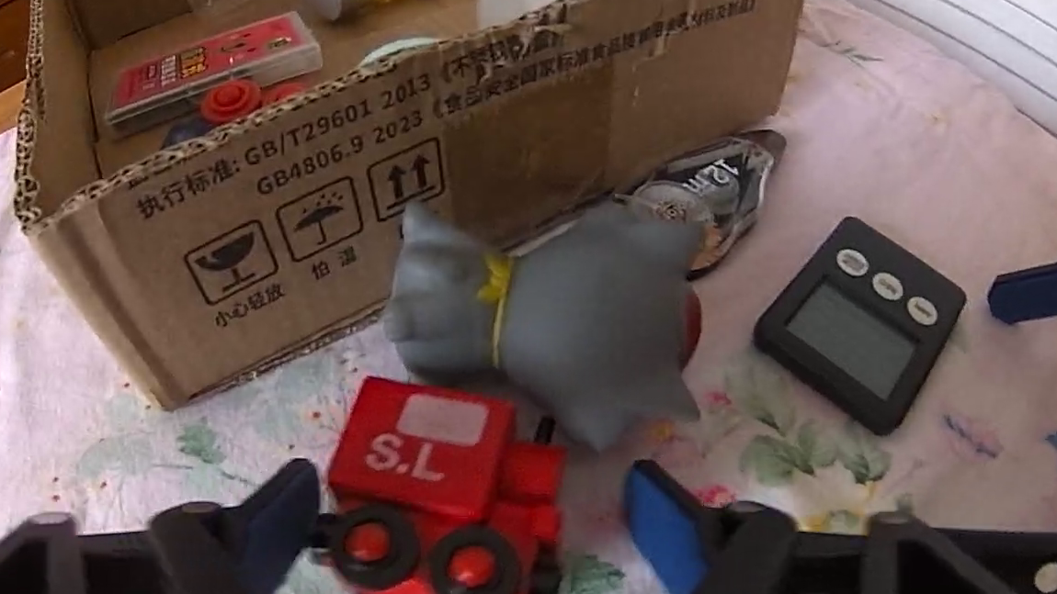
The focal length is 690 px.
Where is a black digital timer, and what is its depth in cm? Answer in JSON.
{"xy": [860, 318], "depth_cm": 18.0}
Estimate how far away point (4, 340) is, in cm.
20.0
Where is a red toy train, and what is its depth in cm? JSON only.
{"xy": [446, 501], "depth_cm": 12.8}
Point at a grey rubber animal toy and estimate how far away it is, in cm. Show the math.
Location: (556, 328)
Opposite edges: (381, 320), (687, 328)
Span in the image = sqrt((687 - 381)^2 + (328 - 320)^2) = 306 px
Real span: about 6.9 cm
Depth = focal length * real span / span in the image = 690 * 6.9 / 306 = 15.6 cm
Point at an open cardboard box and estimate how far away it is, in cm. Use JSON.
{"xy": [391, 154], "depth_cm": 16.0}
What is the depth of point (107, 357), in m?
0.195
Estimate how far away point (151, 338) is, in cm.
15.4
